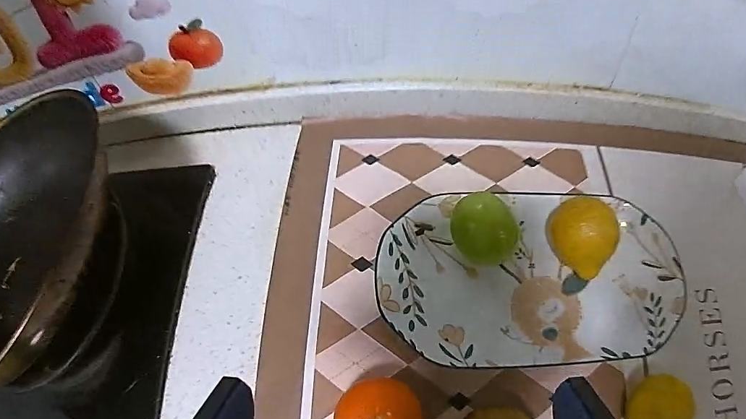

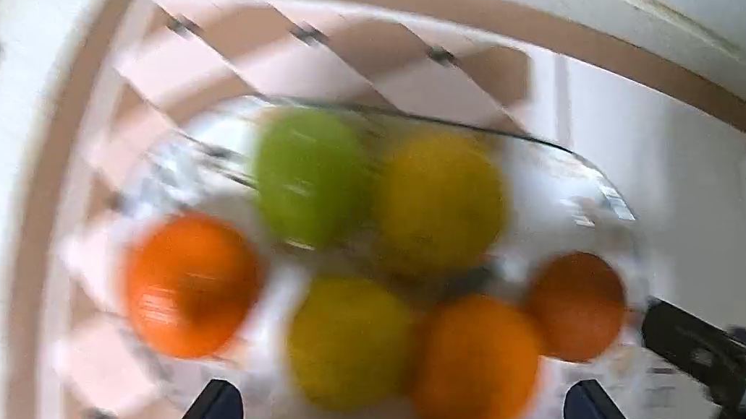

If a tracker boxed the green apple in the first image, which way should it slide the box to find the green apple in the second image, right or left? left
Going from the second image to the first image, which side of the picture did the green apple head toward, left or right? right
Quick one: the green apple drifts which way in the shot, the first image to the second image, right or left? left
